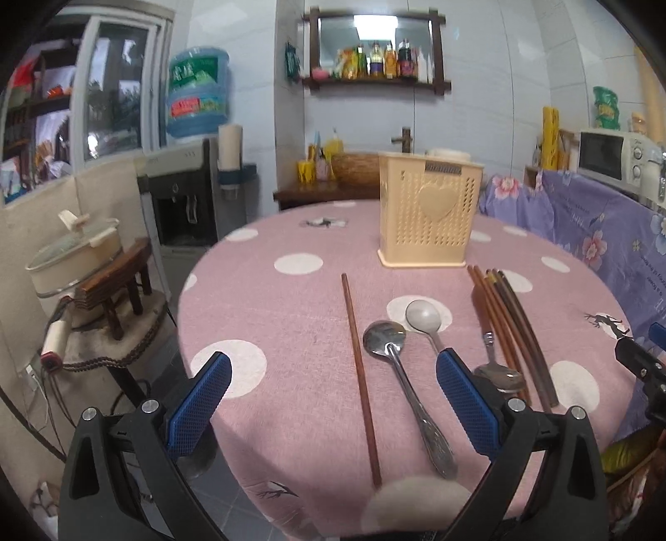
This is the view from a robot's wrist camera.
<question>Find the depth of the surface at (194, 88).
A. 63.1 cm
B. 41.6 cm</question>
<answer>A. 63.1 cm</answer>
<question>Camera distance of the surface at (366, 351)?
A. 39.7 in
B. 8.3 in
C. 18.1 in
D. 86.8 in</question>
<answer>B. 8.3 in</answer>
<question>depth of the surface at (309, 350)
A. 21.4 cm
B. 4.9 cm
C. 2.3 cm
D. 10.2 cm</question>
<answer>A. 21.4 cm</answer>
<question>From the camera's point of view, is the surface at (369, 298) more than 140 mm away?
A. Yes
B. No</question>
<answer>A. Yes</answer>
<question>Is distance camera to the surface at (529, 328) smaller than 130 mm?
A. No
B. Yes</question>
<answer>A. No</answer>
